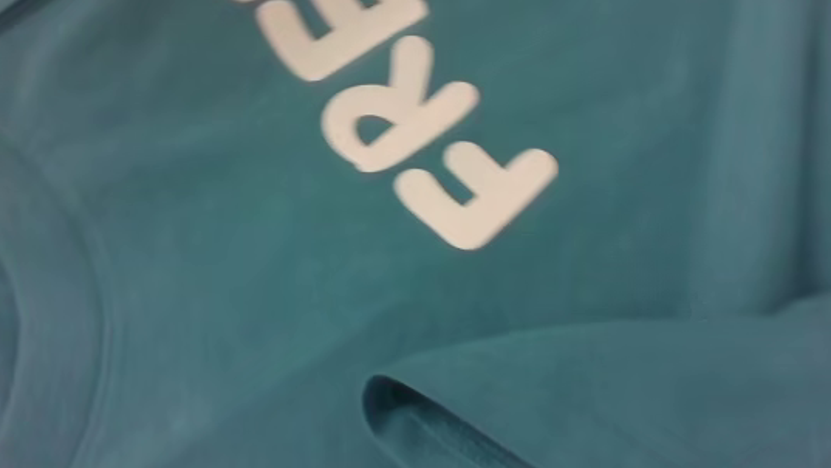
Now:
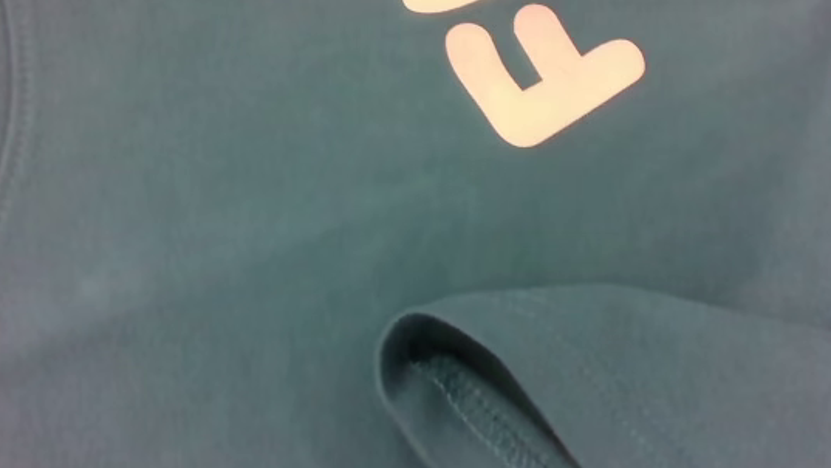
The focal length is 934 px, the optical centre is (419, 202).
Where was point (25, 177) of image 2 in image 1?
[120, 358]
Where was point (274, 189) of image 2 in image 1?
[291, 324]
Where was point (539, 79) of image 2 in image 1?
[473, 195]
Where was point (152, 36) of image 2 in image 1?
[187, 240]
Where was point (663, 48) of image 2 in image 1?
[567, 146]
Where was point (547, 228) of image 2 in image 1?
[502, 303]
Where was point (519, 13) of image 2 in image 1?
[448, 151]
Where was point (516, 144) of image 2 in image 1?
[464, 248]
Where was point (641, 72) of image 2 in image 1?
[554, 168]
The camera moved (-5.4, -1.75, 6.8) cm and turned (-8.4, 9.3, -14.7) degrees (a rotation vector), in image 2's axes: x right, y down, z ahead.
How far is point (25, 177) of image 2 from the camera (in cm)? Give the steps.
Same point in image 1: (120, 358)
Lens distortion: small
Corrected for the turn = (120, 358) rotated by (8.4, -9.3, 14.7) degrees = (-68, 121)
Parallax in x = -68 - 25 = -93 px
Pixels from centre = -68 - 419 = -487 px
Depth = (focal length × move right - pixels from centre × move ahead) / parallax = (934 × (-5.4) - (-487) × 6.8) / (-93) = (-5043.6 - (-3311.6)) / (-93) = -1732 / (-93) = 18.6 cm
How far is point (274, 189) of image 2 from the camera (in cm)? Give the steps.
Same point in image 1: (291, 324)
Lens distortion: small
Corrected for the turn = (291, 324) rotated by (8.4, -9.3, 14.7) degrees = (124, 132)
Parallax in x = 124 - 274 = -150 px
Pixels from centre = 124 - 419 = -295 px
Depth = (focal length × move right - pixels from centre × move ahead) / parallax = (934 × (-5.4) - (-295) × 6.8) / (-150) = (-5043.6 - (-2006)) / (-150) = -3037.6 / (-150) = 20.3 cm
